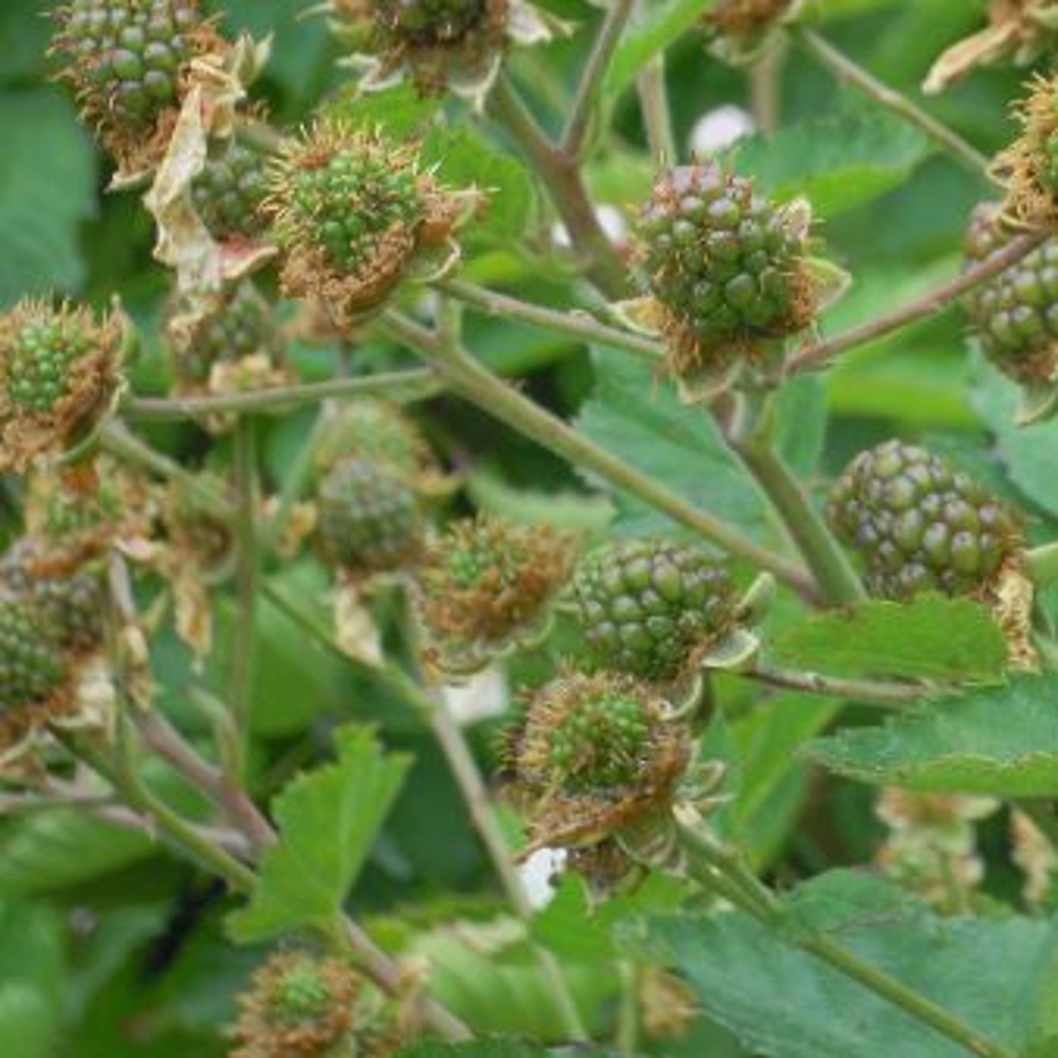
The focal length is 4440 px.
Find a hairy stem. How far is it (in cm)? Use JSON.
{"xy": [583, 449], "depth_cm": 38.1}
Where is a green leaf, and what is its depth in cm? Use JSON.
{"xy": [1056, 743], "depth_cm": 33.5}
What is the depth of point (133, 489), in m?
0.44
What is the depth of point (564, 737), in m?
0.37
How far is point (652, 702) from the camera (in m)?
0.37
